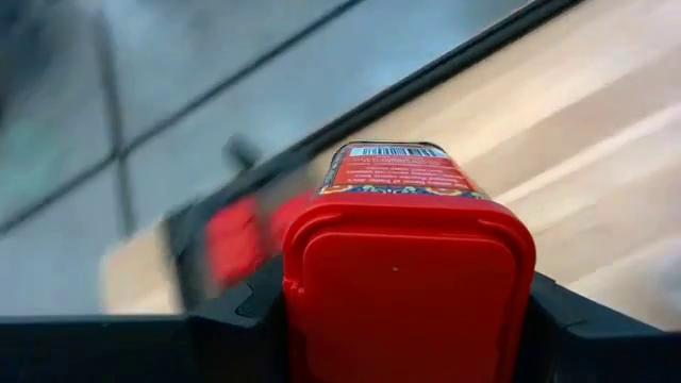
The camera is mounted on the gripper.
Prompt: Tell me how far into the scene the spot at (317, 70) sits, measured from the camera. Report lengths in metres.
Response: 1.68

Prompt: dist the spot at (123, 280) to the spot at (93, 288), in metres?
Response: 1.53

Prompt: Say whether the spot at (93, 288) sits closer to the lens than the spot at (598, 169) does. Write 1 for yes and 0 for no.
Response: 0

